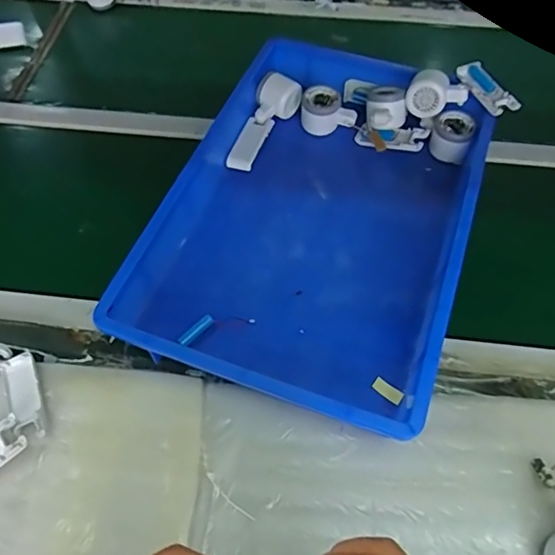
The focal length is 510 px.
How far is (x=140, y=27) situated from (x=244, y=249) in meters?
0.589

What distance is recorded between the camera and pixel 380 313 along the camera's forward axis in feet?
2.070

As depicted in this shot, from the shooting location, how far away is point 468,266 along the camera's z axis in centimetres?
83.0

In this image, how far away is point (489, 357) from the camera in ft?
1.983

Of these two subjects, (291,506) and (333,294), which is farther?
(333,294)

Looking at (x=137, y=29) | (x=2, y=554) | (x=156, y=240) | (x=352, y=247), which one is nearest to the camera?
(x=2, y=554)

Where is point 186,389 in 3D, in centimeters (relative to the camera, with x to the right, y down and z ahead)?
(-10.3, 12.8, 58.2)

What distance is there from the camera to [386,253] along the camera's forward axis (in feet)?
2.225

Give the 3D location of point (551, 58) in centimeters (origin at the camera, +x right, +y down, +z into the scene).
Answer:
(46.1, -36.8, 86.3)

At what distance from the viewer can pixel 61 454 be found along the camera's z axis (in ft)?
1.762

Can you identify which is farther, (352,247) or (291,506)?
(352,247)

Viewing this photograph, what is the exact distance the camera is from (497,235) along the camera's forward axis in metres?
0.816

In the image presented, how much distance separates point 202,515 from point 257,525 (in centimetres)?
5.6

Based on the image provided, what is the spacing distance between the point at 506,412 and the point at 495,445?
42 mm

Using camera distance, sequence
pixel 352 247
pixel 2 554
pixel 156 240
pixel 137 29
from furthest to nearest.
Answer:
pixel 137 29, pixel 352 247, pixel 156 240, pixel 2 554

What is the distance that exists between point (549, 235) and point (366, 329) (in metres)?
0.362

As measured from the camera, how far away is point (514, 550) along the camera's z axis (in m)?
0.490

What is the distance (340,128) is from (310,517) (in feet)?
1.789

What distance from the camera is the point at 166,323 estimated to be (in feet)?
2.024

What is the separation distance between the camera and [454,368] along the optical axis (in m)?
0.597

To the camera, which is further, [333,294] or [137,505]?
[333,294]

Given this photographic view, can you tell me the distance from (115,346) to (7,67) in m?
0.640

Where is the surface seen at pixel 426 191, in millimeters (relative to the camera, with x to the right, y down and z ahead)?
(212, -122, 729)
